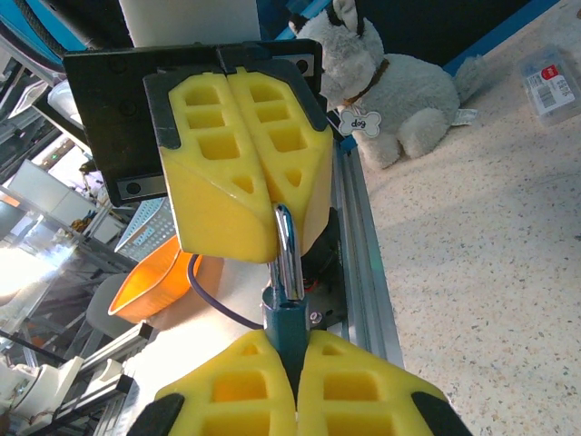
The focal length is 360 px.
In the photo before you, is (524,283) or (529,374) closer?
(529,374)

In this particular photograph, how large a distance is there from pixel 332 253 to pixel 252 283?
18.5 cm

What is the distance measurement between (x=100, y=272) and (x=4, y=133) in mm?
2832

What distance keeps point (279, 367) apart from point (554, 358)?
256mm

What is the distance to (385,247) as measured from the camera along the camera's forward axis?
1.387 feet

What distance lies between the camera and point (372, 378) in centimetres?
6.9

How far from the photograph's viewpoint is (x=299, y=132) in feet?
0.346

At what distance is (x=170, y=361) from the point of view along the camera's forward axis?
24.52 inches

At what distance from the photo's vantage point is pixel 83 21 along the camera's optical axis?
0.561 feet

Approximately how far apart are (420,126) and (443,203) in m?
0.114

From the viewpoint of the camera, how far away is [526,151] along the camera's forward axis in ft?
1.197

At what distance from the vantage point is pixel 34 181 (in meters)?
4.099

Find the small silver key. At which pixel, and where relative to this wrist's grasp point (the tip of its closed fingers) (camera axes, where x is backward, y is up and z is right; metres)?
(286, 263), offset (0.007, 0.024, -0.003)

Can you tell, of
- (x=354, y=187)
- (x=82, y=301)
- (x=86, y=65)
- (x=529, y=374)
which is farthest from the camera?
(x=82, y=301)

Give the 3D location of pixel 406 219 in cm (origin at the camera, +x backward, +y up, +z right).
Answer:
(-42.8, 0.3, 13.8)

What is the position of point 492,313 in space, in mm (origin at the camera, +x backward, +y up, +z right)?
(-288, -75, 164)

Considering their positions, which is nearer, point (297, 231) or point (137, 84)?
point (297, 231)

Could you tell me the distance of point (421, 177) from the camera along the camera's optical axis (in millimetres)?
454
